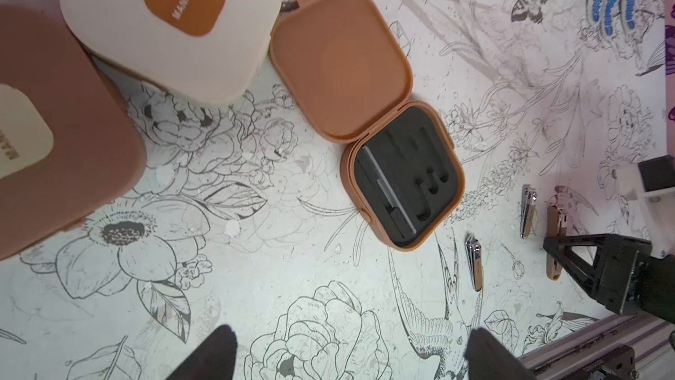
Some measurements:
Distance from the fingertips to the brown case at pixel [339, 62]: 22 cm.
